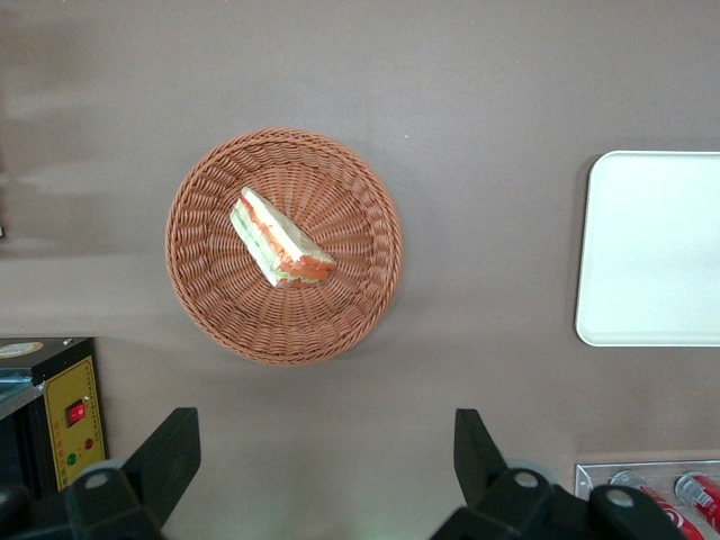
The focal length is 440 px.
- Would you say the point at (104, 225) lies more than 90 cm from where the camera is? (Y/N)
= N
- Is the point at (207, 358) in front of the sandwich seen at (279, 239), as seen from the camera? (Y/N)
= N
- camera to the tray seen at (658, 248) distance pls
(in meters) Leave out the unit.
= 0.590
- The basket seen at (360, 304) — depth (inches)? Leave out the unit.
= 22.7
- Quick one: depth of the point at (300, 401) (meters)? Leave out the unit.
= 0.630
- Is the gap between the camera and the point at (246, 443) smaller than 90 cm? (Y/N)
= Y
